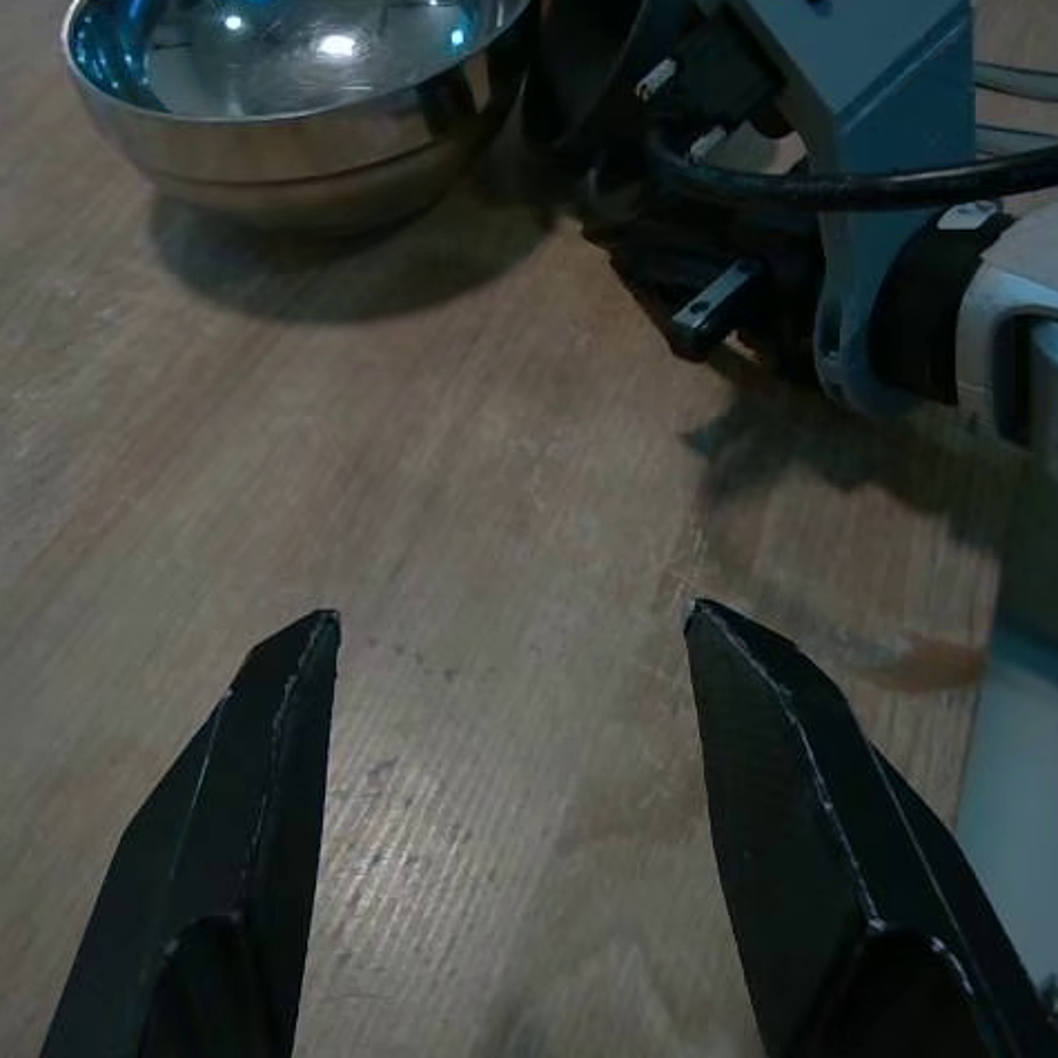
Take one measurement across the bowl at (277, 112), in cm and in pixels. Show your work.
Actual size ≈ 13.8 cm
Endpoints: (90, 112), (504, 112)
Size in the image = 504 - 90 = 414 px
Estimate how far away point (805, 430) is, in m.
0.277
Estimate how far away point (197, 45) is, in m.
0.357
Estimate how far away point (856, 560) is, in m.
0.249
